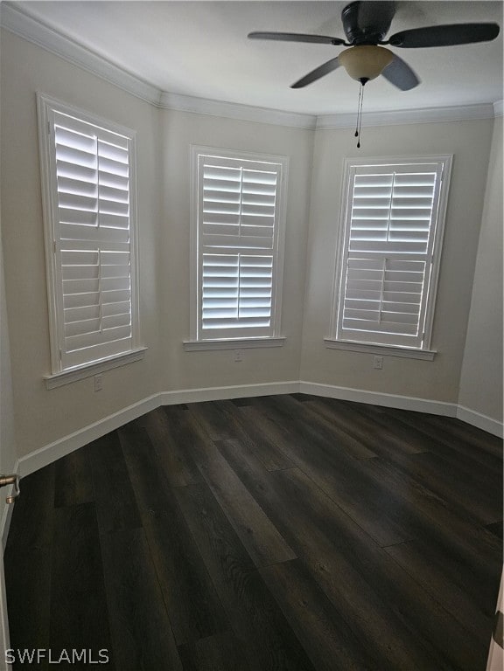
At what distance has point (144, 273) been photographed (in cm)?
355

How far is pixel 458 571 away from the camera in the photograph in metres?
2.01

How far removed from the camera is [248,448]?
125 inches

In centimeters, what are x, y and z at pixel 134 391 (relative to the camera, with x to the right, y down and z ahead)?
(-103, 50, 361)

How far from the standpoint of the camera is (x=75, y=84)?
2723 millimetres

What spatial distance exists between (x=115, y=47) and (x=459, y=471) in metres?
3.71

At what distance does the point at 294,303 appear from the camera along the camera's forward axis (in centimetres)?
427

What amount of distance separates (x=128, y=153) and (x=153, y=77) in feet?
1.91

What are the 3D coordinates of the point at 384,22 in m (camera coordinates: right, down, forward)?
(0.68, -1.62, 2.12)

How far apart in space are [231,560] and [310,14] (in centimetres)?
287

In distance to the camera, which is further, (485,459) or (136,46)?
(485,459)

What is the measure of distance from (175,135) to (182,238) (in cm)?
86

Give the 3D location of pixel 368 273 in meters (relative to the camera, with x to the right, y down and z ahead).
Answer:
(1.14, -0.60, 4.00)

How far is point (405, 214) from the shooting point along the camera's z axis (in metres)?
3.79

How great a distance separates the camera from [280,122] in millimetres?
3848

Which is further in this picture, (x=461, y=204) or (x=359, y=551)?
(x=461, y=204)

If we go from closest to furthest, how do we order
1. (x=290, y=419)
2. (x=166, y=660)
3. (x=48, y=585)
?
1. (x=166, y=660)
2. (x=48, y=585)
3. (x=290, y=419)

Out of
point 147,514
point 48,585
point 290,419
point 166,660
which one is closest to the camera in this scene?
point 166,660

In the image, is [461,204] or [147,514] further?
[461,204]

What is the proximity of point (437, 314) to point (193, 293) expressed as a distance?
2.29 meters

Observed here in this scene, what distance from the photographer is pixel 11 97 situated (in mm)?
2332

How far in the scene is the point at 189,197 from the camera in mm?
3678

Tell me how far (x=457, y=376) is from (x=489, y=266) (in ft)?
3.42
